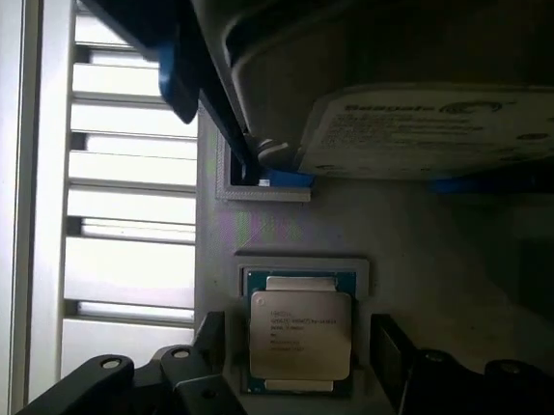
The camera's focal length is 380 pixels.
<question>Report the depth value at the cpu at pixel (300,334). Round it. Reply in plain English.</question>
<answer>About 16 cm.</answer>
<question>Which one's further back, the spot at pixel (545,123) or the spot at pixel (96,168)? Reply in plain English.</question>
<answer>The spot at pixel (96,168) is deeper.</answer>
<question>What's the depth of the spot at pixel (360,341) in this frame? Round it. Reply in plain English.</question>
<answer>It's 17 cm away.</answer>
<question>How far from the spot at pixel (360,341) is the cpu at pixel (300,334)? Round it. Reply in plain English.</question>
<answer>3 cm or so.</answer>
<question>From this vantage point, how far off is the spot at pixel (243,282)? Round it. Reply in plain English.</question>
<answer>It's about 16 cm away.</answer>
